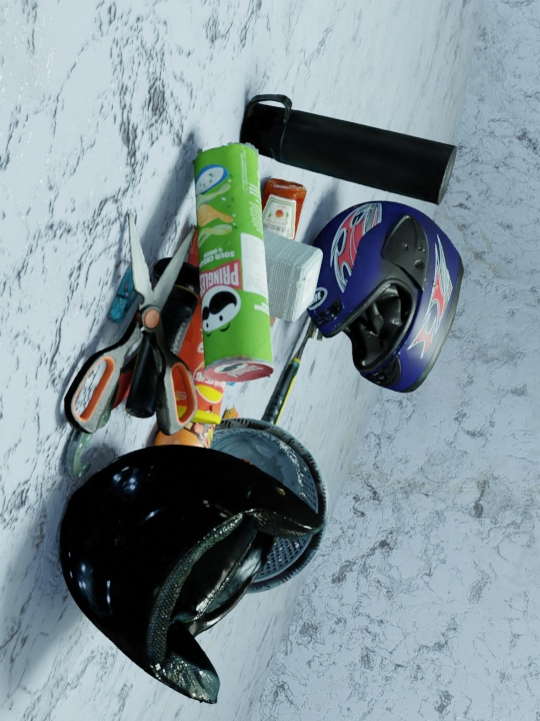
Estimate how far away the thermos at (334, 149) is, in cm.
105.0
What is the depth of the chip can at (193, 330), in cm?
100.3
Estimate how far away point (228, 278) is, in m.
0.88
